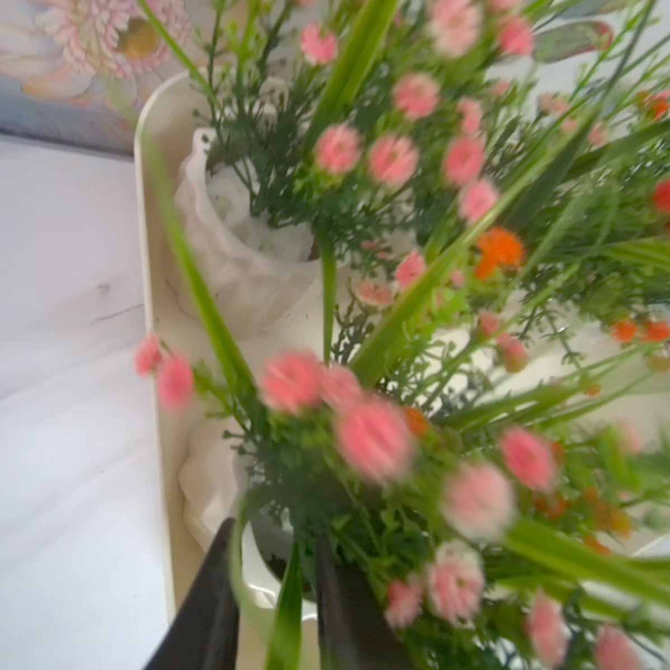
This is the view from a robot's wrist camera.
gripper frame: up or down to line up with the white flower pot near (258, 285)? up
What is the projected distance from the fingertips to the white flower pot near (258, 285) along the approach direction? 8.9 cm
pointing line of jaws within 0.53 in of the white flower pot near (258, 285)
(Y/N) N
